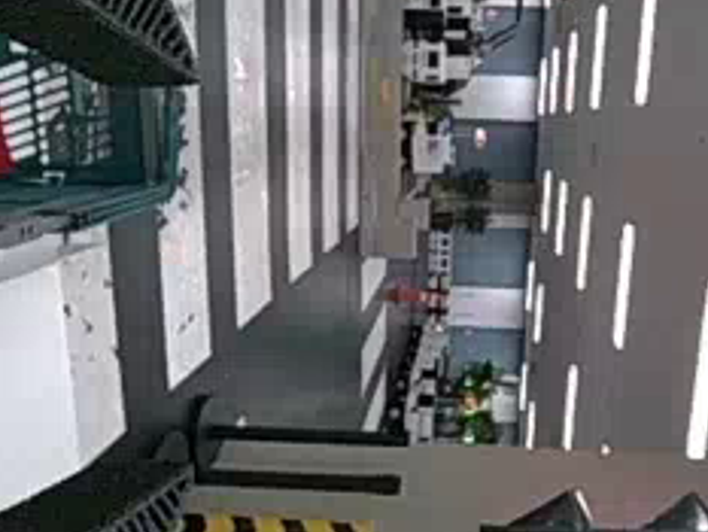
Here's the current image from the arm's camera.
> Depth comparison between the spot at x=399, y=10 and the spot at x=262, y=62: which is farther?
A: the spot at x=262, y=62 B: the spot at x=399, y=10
B
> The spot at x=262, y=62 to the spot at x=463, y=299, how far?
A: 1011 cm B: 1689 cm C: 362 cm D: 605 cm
A
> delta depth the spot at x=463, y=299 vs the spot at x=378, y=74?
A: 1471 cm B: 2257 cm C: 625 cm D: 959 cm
C
